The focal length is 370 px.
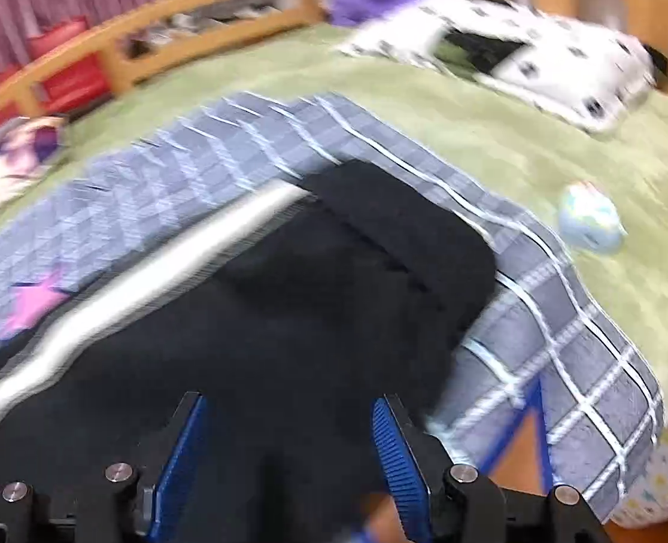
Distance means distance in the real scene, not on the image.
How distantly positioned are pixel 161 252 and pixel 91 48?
0.954 metres

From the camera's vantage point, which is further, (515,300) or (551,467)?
(515,300)

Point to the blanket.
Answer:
[583, 354]

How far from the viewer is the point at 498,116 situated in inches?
16.87

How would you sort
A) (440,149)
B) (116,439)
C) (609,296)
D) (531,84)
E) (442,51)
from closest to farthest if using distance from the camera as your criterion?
(116,439)
(609,296)
(440,149)
(531,84)
(442,51)

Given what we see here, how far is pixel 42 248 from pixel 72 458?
1.058 feet

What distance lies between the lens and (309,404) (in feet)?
0.521

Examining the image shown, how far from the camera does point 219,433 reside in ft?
0.511

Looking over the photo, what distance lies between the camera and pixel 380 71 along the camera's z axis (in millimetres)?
629

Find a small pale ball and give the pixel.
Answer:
(589,217)

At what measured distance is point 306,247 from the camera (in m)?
0.209

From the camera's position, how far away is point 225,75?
79.9 cm

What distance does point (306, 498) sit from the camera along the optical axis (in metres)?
0.135

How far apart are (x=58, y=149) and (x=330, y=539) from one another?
0.835m

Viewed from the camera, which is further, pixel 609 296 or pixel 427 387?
pixel 609 296

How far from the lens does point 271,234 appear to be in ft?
0.742

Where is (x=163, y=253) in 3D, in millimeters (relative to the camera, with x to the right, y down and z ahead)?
(-124, -15, 251)

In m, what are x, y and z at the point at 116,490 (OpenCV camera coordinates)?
(-0.046, 0.046, 0.058)

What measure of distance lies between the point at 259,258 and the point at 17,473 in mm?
228
